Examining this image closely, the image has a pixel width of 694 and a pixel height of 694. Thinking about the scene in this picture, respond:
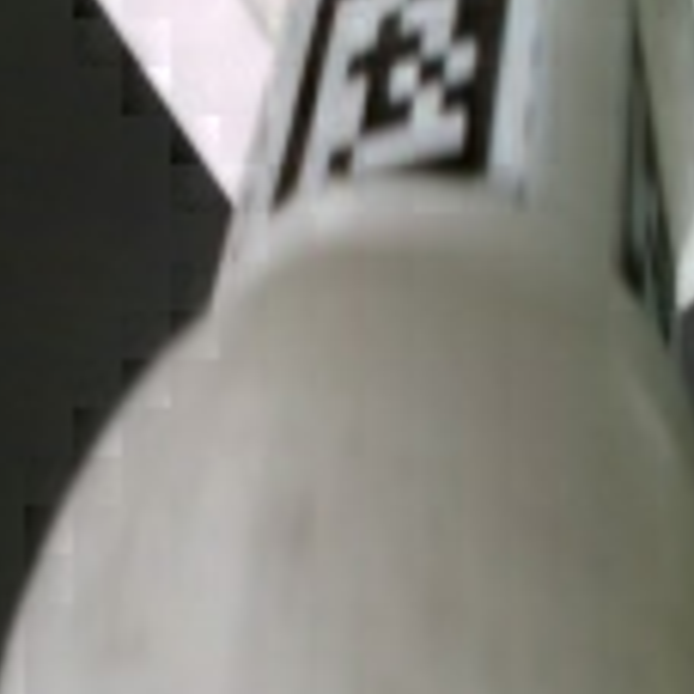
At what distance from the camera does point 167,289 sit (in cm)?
23.1

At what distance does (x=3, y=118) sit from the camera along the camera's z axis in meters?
0.220

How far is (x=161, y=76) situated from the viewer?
6.81 inches

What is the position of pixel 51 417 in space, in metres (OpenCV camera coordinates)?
(-0.079, 0.011, 0.253)

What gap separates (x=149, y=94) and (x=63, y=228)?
0.112ft

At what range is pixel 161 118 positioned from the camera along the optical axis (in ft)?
0.700

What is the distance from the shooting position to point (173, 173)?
21.8cm

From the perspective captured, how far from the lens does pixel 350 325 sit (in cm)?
6.4

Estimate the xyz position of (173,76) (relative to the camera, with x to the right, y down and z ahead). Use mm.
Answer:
(-31, -28, 172)

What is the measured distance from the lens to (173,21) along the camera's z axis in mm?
168

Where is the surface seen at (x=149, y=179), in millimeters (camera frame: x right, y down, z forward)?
(-46, -22, 220)

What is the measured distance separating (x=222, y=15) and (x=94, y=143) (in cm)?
6.4

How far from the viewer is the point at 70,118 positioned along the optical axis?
0.217 metres

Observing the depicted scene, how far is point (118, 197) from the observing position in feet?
0.732
